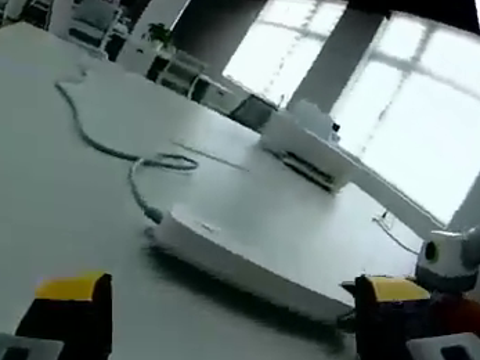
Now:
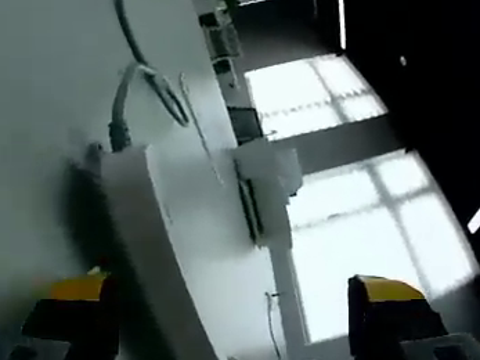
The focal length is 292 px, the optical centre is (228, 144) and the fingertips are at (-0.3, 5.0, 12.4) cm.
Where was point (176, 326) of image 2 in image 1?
[281, 294]
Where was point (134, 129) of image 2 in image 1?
[159, 204]
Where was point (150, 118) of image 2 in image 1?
[166, 187]
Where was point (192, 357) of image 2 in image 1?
[311, 305]
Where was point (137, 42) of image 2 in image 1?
[121, 151]
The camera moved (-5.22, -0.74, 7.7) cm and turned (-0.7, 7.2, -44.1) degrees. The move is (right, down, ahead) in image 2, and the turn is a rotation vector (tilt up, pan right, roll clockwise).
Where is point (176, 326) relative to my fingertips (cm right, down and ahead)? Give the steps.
In image 1: (281, 294)
Lens distortion: too large to triangulate
Depth by eye: about 13.6 cm
Right of the camera: about -2.9 cm
Down from the camera: about 10.0 cm
From the fingertips = (right, down, depth) - fingertips = (-2.9, 10.0, 13.6) - (-0.3, 5.0, 12.4) = (-2.6, 5.0, 1.2) cm
Between the fingers? no
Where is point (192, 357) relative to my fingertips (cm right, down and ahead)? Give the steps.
In image 1: (311, 305)
Lens distortion: too large to triangulate
Depth by eye: about 14.2 cm
Right of the camera: about -2.2 cm
Down from the camera: about 13.0 cm
From the fingertips = (right, down, depth) - fingertips = (-2.2, 13.0, 14.2) - (-0.3, 5.0, 12.4) = (-1.9, 8.0, 1.8) cm
Between the fingers? no
